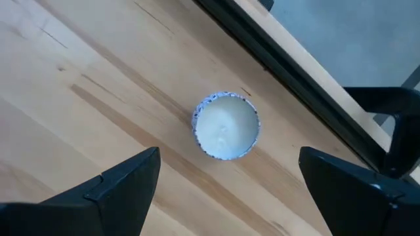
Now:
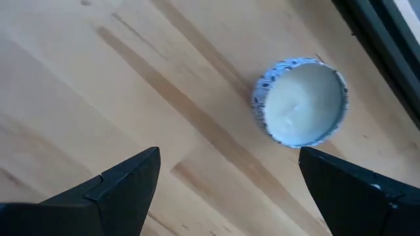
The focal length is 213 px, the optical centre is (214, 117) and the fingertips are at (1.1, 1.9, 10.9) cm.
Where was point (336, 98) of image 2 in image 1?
[252, 118]
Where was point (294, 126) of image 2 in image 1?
[227, 143]
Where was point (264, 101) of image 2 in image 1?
[195, 127]
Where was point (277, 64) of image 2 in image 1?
[205, 98]
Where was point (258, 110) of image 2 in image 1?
[194, 134]
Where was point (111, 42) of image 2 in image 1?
[81, 94]
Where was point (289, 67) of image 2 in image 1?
[209, 100]
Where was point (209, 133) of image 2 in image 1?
[165, 157]
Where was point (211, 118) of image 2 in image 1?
[165, 144]
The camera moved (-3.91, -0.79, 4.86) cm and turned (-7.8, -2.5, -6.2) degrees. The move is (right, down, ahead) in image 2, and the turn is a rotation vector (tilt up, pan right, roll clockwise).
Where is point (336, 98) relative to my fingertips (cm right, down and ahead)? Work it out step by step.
Match in image 1: (252, 118)
Lens distortion: small
Corrected for the turn = (252, 118) rotated by (7.8, 2.5, 6.2) degrees = (263, 93)
Shift in x = 263 - 336 = -73 px
Pixels from centre = 263 - 214 = 49 px
Depth = (focal length · move right - pixels from centre · move ahead) / shift = (213 · (-3.91) - 49 · 4.86) / (-73) = (-832.83 - 238.14) / (-73) = -1070.97 / (-73) = 14.7 cm
Right of the camera = (x - centre x) · depth / focal length = (336 - 214) · 14.7 / 213 = 8.4 cm
Down from the camera = (y - centre y) · depth / focal length = (98 - 117) · 14.7 / 213 = -1.3 cm
From the fingertips = (right, down, depth) - fingertips = (8.4, -1.3, 14.7) - (1.1, 1.9, 10.9) = (7.3, -3.2, 3.8) cm
Would closing now pinch that exact spot? no
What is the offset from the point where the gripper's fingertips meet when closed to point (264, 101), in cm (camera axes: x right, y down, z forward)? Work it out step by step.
Match in image 1: (195, 127)
Lens distortion: small
Corrected for the turn = (195, 127) rotated by (7.8, 2.5, 6.2) degrees = (205, 96)
Shift in x = 205 - 264 = -59 px
Pixels from centre = 205 - 214 = -9 px
Depth = (focal length · move right - pixels from centre · move ahead) / shift = (213 · (-3.91) - (-9) · 4.86) / (-59) = (-832.83 - (-43.74)) / (-59) = -789.09 / (-59) = 13.4 cm
Right of the camera = (x - centre x) · depth / focal length = (264 - 214) · 13.4 / 213 = 3.1 cm
Down from the camera = (y - centre y) · depth / focal length = (101 - 117) · 13.4 / 213 = -1.0 cm
From the fingertips = (right, down, depth) - fingertips = (3.1, -1.0, 13.4) - (1.1, 1.9, 10.9) = (2.0, -2.9, 2.5) cm
Would closing now pinch that exact spot? no
